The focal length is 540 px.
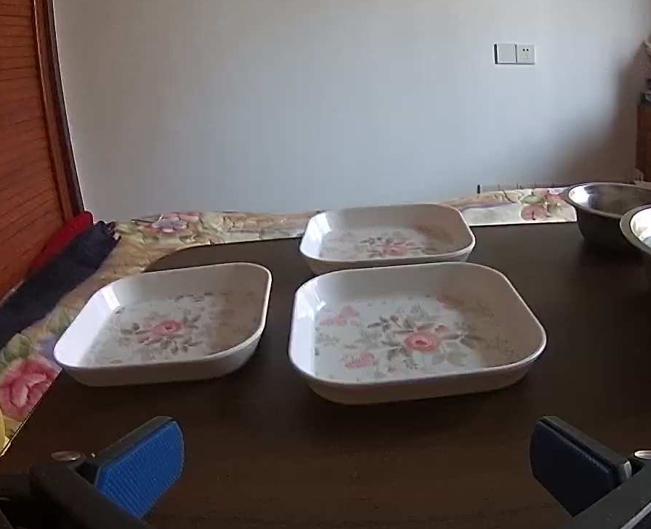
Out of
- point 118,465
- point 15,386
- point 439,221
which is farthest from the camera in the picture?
point 15,386

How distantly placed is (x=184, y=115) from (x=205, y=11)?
0.436 metres

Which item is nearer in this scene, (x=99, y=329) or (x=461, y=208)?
(x=99, y=329)

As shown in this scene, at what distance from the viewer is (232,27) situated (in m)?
1.997

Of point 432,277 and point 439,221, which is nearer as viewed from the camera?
point 432,277

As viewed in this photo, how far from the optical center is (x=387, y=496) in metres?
0.222

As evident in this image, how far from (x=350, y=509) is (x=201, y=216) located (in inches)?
54.46

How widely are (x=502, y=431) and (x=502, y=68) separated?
2.071m

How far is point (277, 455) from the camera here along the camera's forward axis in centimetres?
25.5

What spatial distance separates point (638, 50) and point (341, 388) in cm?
235.9

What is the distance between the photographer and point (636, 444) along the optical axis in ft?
0.743

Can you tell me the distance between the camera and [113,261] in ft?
3.784

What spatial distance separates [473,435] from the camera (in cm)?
25.3

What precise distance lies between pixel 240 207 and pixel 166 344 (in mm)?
1929

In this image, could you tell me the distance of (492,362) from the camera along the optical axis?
30.6 cm

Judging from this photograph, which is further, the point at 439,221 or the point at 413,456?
the point at 439,221

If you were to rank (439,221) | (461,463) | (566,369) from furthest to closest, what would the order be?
(439,221)
(566,369)
(461,463)

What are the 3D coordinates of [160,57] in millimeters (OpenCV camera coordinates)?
(-675, -847, 2036)

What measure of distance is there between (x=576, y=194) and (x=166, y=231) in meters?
1.124

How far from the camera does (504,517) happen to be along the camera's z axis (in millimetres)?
201

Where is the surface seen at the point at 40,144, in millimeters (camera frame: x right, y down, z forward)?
(-673, -291, 1138)

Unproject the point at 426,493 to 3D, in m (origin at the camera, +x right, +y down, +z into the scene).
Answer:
(0.043, 0.100, 0.221)

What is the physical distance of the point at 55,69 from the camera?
1171 millimetres
